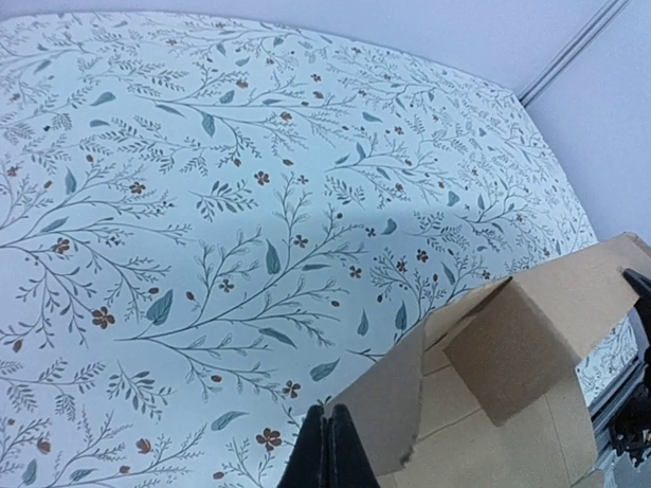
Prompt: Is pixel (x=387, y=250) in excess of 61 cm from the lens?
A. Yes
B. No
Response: B.

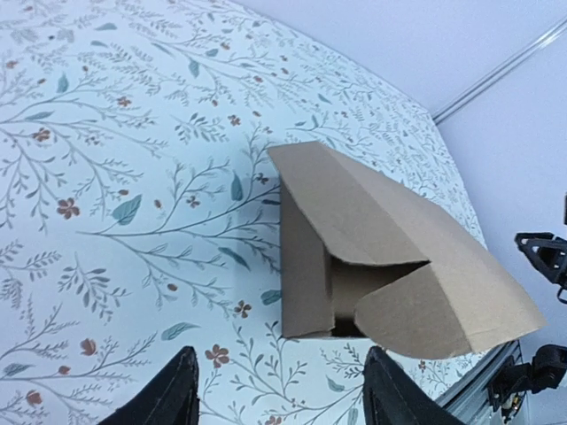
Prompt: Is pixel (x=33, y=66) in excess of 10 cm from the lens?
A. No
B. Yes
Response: B.

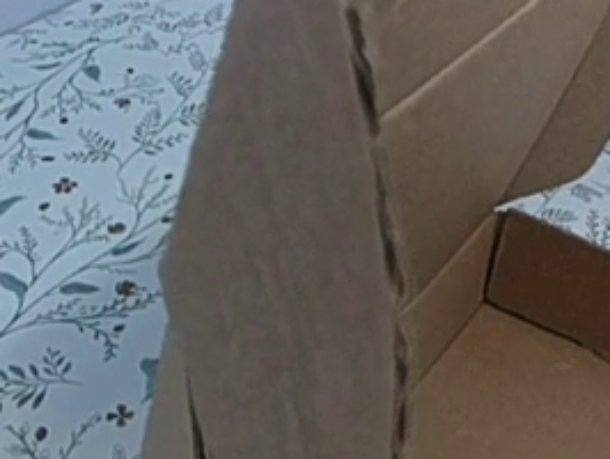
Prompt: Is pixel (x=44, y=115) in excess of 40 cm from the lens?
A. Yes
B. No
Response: A.

